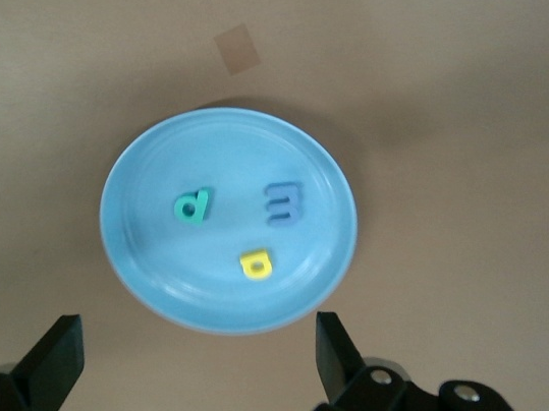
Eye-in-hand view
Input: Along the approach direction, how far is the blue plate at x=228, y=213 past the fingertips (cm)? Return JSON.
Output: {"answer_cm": 16.1}
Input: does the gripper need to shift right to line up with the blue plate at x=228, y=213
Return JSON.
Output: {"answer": true}
